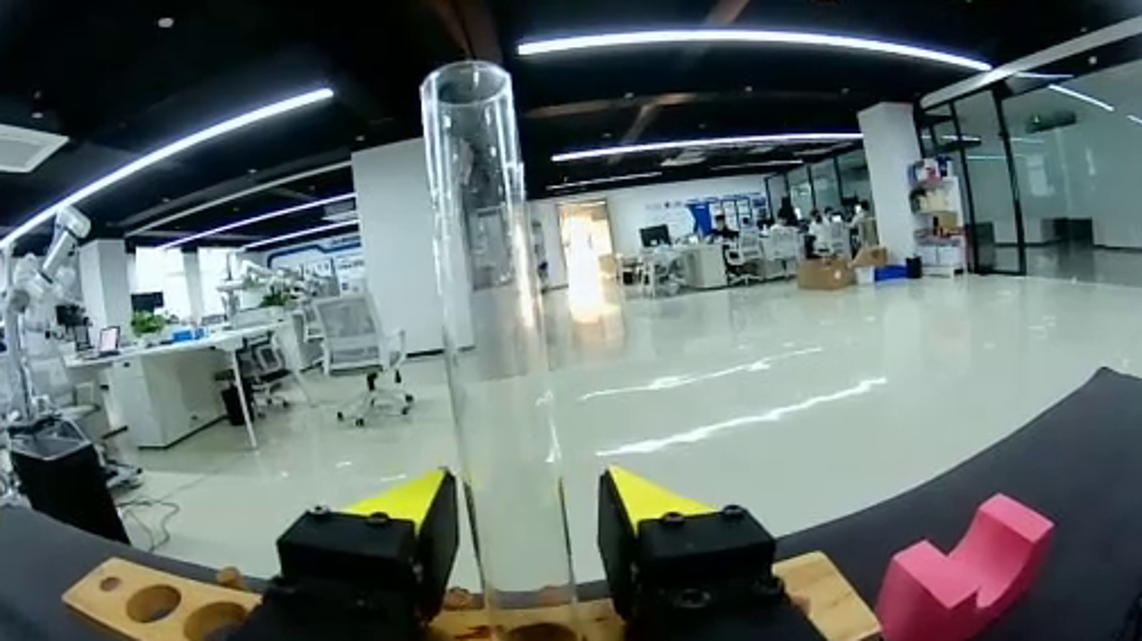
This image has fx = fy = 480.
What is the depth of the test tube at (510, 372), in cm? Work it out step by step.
Physical size ≈ 2.0 cm
Edges: (450, 381), (547, 368)
Apparent size = sqrt((547 - 450)^2 + (381 - 368)^2) = 98 px
Distance = focal length * physical size / apparent size = 480 * 2.0 / 98 = 9.8 cm
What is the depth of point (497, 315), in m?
0.095
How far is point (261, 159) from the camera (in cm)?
470.2
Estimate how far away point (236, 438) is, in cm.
284.0
